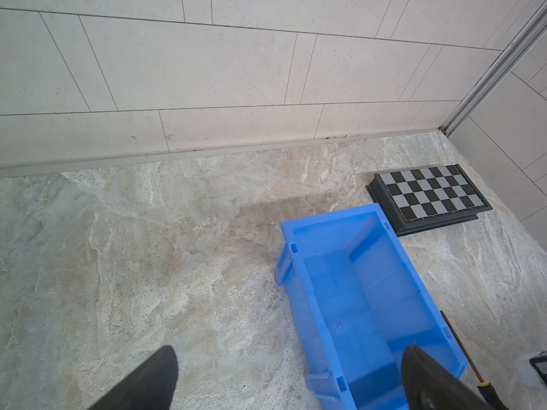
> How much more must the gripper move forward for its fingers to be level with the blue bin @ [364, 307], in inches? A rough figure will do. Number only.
8
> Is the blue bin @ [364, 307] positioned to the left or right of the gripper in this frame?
right
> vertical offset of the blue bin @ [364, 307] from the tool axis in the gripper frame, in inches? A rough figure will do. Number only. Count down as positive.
8
